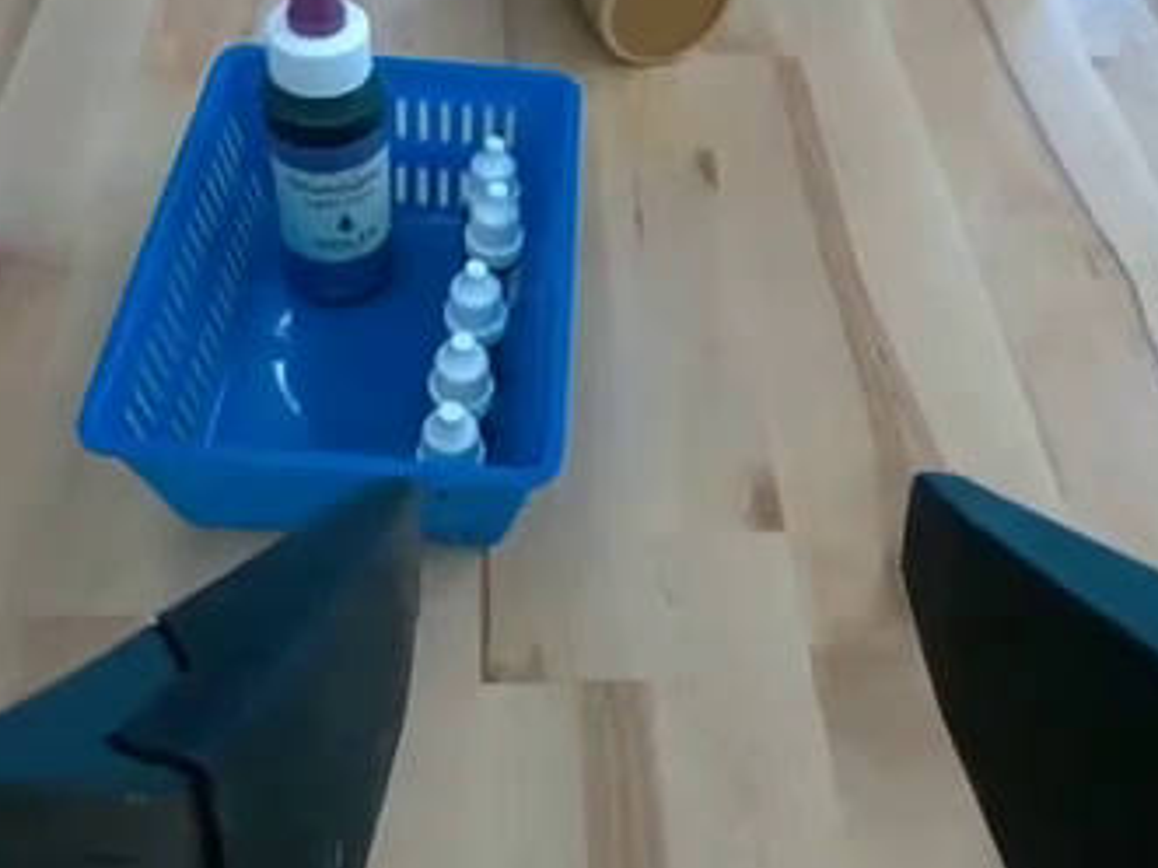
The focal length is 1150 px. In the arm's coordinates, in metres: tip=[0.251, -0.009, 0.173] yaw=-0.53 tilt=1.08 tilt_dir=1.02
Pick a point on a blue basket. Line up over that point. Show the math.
Blue basket: pixel (257, 400)
Where the gripper would land: below the picture
Gap right in the picture ≈ -0.100 m
Gap up in the picture ≈ 0.152 m
Picture right, in the arm's axes = (cos(yaw), sin(yaw)) = (cos(-0.53), sin(-0.53)) = (0.863, -0.506)
Picture up, in the arm's axes = (-sin(yaw), cos(yaw)) = (0.506, 0.863)
Move = gap right × picture right + gap up × picture up = -0.100 × (0.863, -0.506) + 0.152 × (0.506, 0.863) = (-0.009, 0.182) m
New position = tip + move = (0.251, -0.009) + (-0.009, 0.182) = (0.242, 0.173) m
Length of the move = √((-0.009)² + 0.182²) = 0.182 m
Lined up before moving (within 0.02 m)? 0.182 ≥ 0.02, so no
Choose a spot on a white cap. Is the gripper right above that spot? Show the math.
White cap: pixel (474, 292)
Where the gripper would land: below the picture
Gap right in the picture ≈ -0.035 m
Gap up in the picture ≈ 0.163 m
Picture right, in the arm's axes = (cos(yaw), sin(yaw)) = (cos(-0.53), sin(-0.53)) = (0.863, -0.506)
Picture up, in the arm's axes = (-sin(yaw), cos(yaw)) = (0.506, 0.863)
Move = gap right × picture right + gap up × picture up = -0.035 × (0.863, -0.506) + 0.163 × (0.506, 0.863) = (0.052, 0.158) m
New position = tip + move = (0.251, -0.009) + (0.052, 0.158) = (0.303, 0.149) m
Length of the move = √(0.052² + 0.158²) = 0.166 m
Lined up (within 0.02 m)? 0.166 ≥ 0.02, so no
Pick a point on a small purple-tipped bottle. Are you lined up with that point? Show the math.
Small purple-tipped bottle: pixel (320, 92)
Where the gripper would land: below the picture
Gap right in the picture ≈ -0.077 m
Gap up in the picture ≈ 0.190 m
Picture right, in the arm's axes = (cos(yaw), sin(yaw)) = (cos(-0.53), sin(-0.53)) = (0.863, -0.506)
Picture up, in the arm's axes = (-sin(yaw), cos(yaw)) = (0.506, 0.863)
Move = gap right × picture right + gap up × picture up = -0.077 × (0.863, -0.506) + 0.190 × (0.506, 0.863) = (0.030, 0.203) m
New position = tip + move = (0.251, -0.009) + (0.030, 0.203) = (0.281, 0.194) m
Length of the move = √(0.030² + 0.203²) = 0.205 m
Lined up (within 0.02 m)? 0.205 ≥ 0.02, so no
